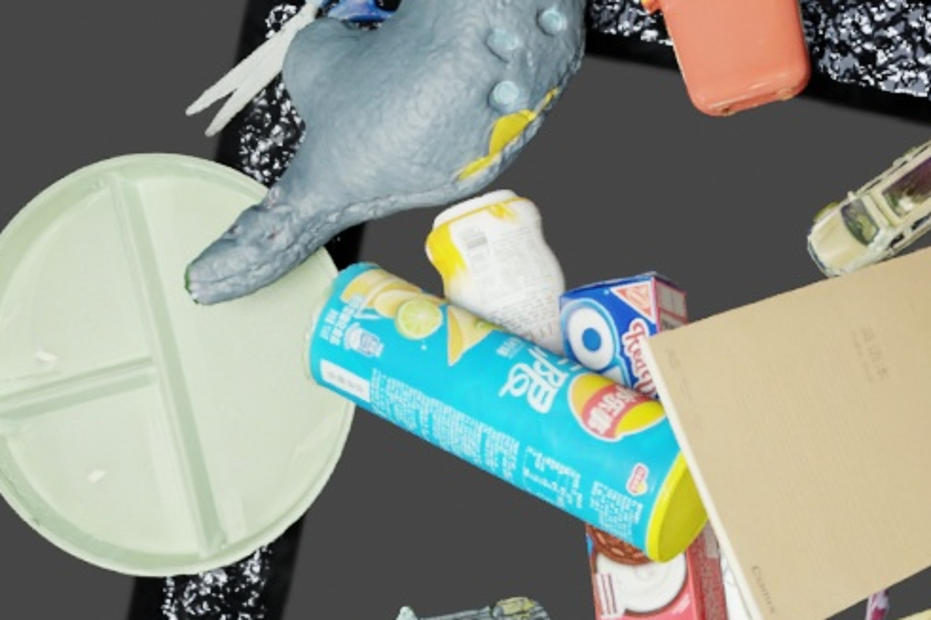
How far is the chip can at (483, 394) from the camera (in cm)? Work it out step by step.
Edge pixels: (317, 315), (706, 520)
Real span across the line of sight ≈ 21.5 cm
Span in the image = √((706 - 317)² + (520 - 315)²) = 440 px
Focal length ≈ 1740 px
Distance = focal length × real span / span in the image = 1740 × 21.5 / 440 = 85.0 cm
